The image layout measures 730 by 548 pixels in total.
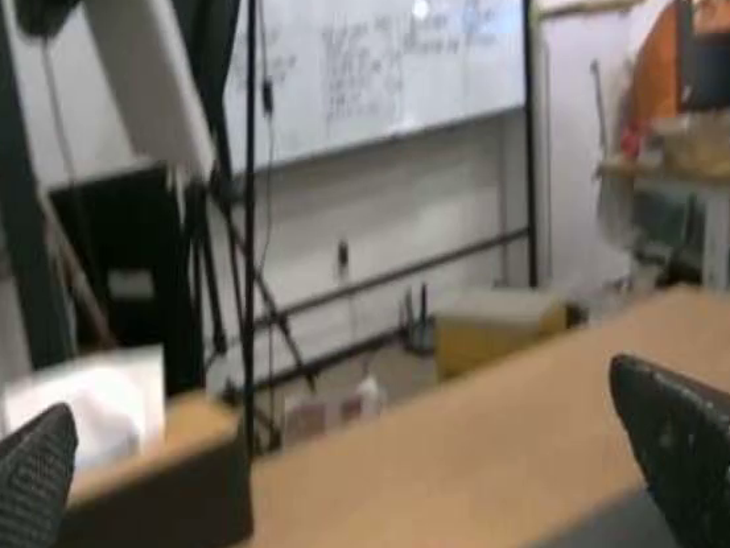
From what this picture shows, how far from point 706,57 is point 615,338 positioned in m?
0.89

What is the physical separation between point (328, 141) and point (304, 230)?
0.37 m

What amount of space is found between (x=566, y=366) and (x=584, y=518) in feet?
0.85

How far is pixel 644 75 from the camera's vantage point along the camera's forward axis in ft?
7.57

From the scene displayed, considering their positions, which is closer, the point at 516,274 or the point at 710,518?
the point at 710,518

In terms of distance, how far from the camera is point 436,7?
284.4cm

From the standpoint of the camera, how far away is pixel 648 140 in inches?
64.11

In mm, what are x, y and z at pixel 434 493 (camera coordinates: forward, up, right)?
(568, -145, 60)

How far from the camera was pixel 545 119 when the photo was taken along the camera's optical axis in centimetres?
325.6

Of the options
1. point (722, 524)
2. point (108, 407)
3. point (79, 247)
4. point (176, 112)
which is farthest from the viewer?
point (79, 247)

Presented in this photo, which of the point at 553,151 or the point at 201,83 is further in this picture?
the point at 553,151

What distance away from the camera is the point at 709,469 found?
3.90 inches

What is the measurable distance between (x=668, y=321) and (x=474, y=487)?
0.40 metres

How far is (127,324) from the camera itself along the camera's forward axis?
2450 mm

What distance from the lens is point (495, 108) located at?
10.261ft

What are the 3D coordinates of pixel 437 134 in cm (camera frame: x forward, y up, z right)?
(320.1, 49.6, 33.5)

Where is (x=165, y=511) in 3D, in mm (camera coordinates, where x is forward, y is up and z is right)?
(475, -138, -154)

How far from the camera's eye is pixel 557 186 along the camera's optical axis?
329.4 cm

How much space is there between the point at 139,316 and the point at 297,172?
832mm

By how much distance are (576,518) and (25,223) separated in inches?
21.77

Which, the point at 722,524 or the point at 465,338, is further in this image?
the point at 465,338

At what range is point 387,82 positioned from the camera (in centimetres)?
275.2

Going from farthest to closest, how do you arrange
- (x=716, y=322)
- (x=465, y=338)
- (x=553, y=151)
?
(x=553, y=151), (x=465, y=338), (x=716, y=322)
